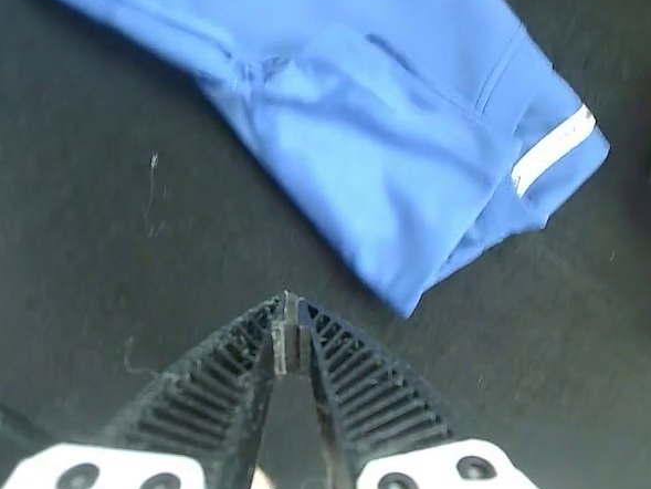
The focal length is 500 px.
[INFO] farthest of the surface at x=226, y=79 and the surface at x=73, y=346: the surface at x=73, y=346
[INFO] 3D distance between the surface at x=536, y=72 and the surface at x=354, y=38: 96 mm
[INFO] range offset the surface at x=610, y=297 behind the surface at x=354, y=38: 44 mm
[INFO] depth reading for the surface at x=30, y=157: 248 mm
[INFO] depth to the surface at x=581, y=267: 284 mm
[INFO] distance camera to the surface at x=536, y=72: 260 mm
